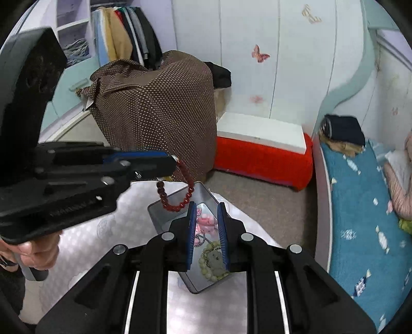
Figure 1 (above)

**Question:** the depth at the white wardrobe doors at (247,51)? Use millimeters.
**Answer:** 845

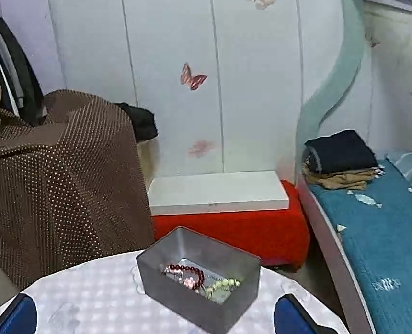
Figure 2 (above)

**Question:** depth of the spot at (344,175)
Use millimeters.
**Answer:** 1188

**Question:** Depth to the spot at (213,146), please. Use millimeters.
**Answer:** 1477

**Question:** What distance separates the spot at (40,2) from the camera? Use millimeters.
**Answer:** 1105

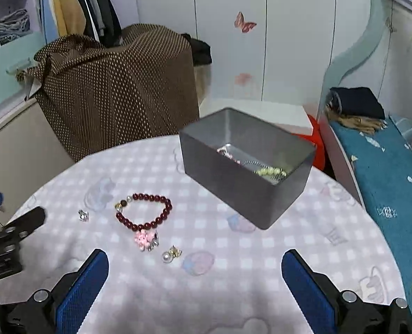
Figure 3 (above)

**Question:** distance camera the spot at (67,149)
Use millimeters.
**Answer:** 839

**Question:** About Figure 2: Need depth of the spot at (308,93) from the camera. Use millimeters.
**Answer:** 1358

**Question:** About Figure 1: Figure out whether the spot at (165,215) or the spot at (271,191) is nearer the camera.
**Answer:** spot at (165,215)

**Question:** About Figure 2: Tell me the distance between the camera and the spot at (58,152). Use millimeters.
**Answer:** 691

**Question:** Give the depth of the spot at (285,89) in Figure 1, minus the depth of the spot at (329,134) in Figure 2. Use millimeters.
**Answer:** -485

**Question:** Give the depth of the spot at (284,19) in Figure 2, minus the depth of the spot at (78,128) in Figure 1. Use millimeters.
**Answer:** 602

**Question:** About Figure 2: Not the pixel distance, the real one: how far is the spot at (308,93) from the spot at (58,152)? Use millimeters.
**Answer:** 1146

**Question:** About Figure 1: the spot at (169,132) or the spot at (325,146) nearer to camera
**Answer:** spot at (169,132)

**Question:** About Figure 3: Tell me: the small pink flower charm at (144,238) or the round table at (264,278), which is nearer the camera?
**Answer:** round table

